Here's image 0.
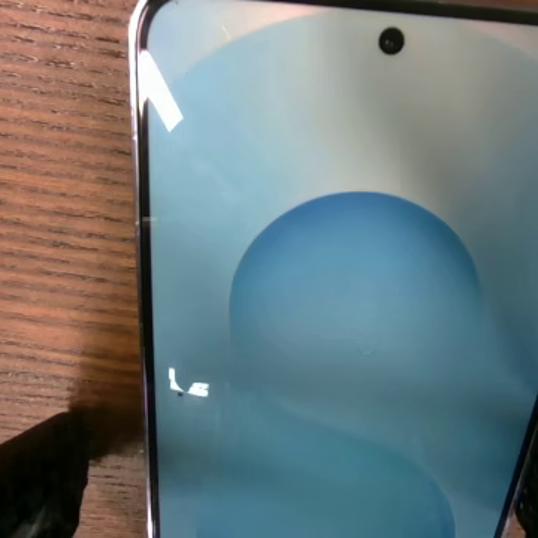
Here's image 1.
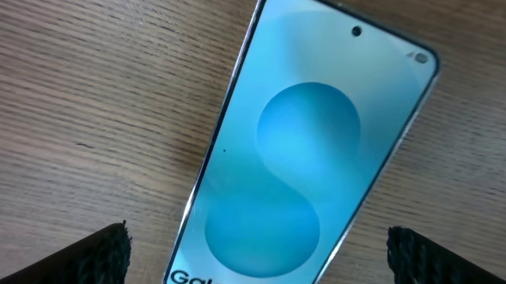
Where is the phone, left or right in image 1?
right
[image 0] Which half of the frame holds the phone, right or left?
right
